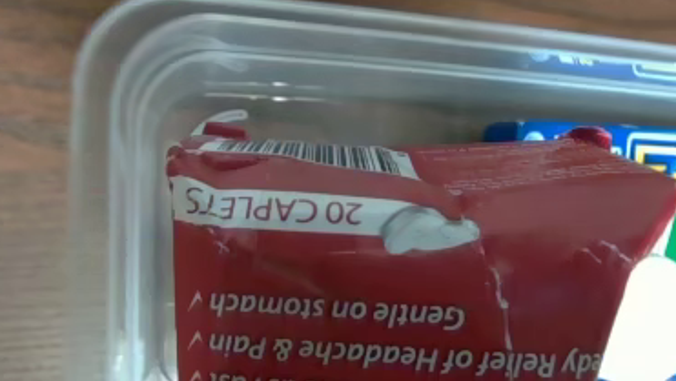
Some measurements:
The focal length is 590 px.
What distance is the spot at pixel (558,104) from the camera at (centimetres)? 22.5 cm
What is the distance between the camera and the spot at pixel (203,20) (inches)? 4.4 in
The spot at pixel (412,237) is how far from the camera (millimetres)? 68 mm
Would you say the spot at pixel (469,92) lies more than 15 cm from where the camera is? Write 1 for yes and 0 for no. 1
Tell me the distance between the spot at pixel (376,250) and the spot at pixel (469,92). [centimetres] 17.3 cm
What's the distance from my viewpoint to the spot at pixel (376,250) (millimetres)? 68 mm
